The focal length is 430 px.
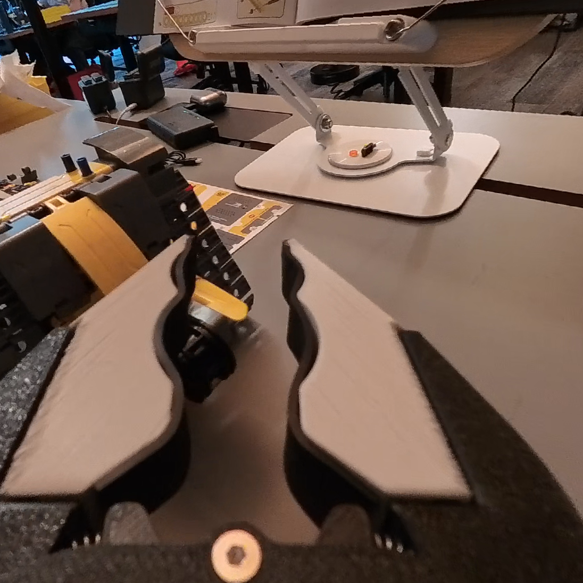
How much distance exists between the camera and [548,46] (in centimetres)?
308.5

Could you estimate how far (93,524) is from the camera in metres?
0.061

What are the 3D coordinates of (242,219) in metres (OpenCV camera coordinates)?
(-0.050, -0.067, 0.388)

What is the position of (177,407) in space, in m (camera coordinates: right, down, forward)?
(-0.021, 0.020, 0.075)

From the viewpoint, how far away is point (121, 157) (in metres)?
0.202

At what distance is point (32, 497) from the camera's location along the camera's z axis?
59mm

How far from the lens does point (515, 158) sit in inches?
16.11

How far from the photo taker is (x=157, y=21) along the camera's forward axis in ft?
1.312

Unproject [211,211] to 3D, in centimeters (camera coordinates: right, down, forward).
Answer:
(-8.2, -7.8, 40.5)

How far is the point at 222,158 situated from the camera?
19.86 inches

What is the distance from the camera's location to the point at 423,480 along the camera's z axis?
68 mm

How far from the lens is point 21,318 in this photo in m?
0.167
